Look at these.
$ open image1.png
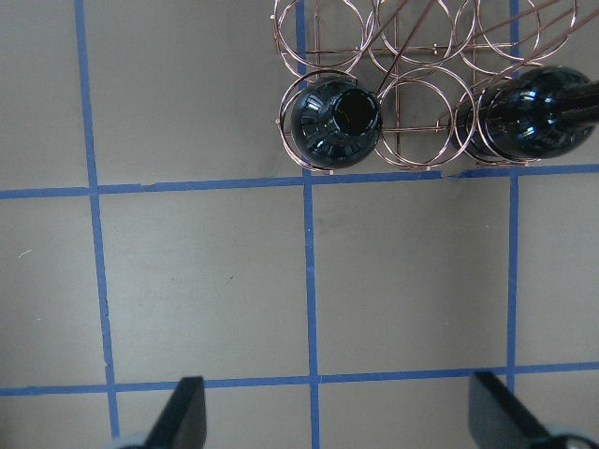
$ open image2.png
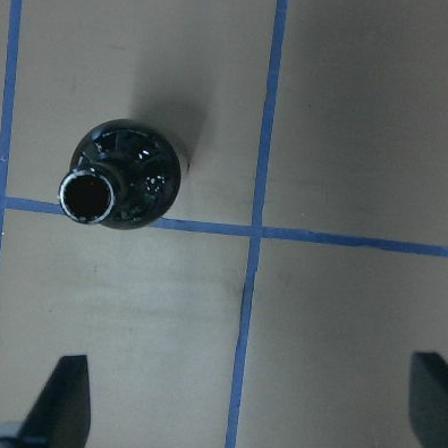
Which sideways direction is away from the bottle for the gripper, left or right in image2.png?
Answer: Right
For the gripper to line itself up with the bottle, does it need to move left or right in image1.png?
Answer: Right
